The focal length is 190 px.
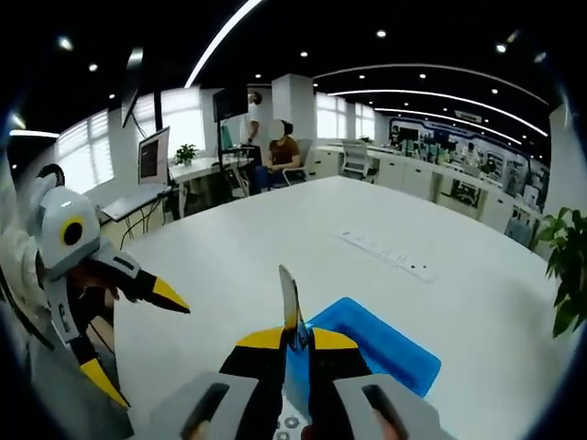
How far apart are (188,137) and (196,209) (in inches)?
77.45

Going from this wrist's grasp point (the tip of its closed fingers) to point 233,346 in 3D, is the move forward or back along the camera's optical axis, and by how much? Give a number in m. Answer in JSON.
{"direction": "forward", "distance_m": 0.108}

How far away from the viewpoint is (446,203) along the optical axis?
9.026ft

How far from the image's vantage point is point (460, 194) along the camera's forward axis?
9.455ft

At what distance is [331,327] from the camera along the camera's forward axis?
25.0 cm

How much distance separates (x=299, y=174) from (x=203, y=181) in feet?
4.817

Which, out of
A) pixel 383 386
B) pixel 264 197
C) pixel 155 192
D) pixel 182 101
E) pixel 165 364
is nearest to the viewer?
pixel 383 386

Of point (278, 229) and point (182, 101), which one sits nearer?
point (278, 229)

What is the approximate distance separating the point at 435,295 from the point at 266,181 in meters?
1.977

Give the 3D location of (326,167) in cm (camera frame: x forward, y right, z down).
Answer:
(296.9, 48.2, -104.6)

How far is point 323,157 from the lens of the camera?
115.97 inches

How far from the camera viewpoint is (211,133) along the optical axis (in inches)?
140.00

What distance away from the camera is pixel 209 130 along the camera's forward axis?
3.505 metres

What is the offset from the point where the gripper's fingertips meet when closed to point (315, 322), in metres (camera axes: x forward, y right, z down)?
(0.099, 0.020, 0.051)

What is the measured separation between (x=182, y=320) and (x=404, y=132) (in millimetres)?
4844

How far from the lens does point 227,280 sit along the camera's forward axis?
36.0 cm

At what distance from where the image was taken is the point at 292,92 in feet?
10.395

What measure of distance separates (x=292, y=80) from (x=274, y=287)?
4.162 metres

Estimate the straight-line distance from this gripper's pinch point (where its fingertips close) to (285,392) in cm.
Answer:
14.3

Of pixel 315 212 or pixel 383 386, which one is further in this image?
pixel 315 212

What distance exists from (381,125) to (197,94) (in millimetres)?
5155

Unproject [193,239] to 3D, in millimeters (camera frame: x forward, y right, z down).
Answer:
(501, -295, 21)

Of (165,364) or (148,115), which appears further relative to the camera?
(148,115)

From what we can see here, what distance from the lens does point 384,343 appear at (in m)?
0.203

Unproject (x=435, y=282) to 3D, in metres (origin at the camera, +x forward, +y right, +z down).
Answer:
(0.320, 0.291, 0.106)

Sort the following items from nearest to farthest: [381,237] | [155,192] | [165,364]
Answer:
[165,364]
[381,237]
[155,192]

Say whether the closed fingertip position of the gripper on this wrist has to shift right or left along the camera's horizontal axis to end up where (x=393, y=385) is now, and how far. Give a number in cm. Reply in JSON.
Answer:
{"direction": "right", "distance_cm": 3.0}
